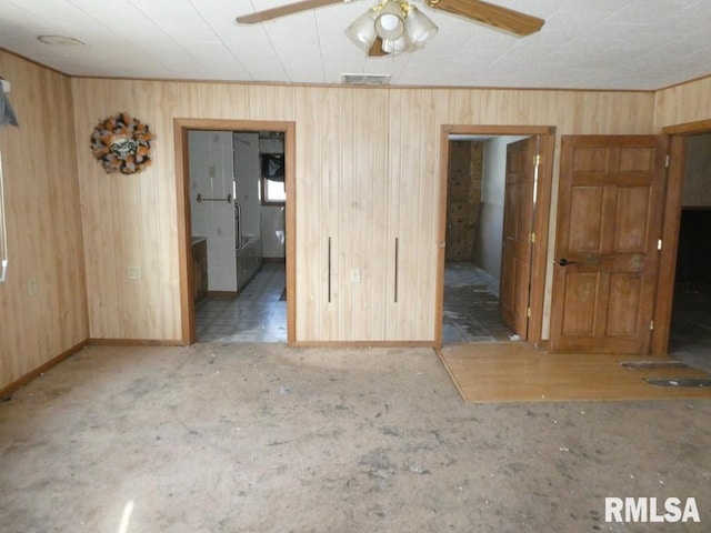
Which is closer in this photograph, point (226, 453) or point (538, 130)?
point (226, 453)

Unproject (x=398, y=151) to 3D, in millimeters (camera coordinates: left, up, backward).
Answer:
(-384, 1033, -4438)

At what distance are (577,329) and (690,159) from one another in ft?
17.2

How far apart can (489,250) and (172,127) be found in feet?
19.7

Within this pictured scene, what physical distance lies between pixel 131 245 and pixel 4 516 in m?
2.65

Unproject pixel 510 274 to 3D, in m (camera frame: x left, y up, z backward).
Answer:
(-1.64, -0.09, -5.23)

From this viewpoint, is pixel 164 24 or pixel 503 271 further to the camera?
pixel 503 271

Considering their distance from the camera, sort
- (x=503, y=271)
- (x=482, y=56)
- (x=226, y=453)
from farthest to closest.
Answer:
(x=503, y=271), (x=482, y=56), (x=226, y=453)

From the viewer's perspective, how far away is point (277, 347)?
15.2 feet

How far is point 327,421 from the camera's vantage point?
10.5 ft

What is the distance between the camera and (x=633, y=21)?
2.69 metres

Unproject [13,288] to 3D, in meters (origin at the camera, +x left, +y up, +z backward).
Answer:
(2.45, -0.16, -3.54)

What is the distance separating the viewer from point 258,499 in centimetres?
240

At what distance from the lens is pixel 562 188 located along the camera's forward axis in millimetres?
4344

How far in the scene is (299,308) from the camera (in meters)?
4.62

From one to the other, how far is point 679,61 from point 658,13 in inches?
44.2

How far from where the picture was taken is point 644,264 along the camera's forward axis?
4.41m

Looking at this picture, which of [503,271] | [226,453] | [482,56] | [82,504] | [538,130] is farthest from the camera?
[503,271]

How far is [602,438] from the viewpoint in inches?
119

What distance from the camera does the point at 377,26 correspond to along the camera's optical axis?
1840 millimetres

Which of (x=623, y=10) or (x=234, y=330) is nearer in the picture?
(x=623, y=10)

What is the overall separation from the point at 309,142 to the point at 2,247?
2455mm

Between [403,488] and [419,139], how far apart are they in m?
2.99
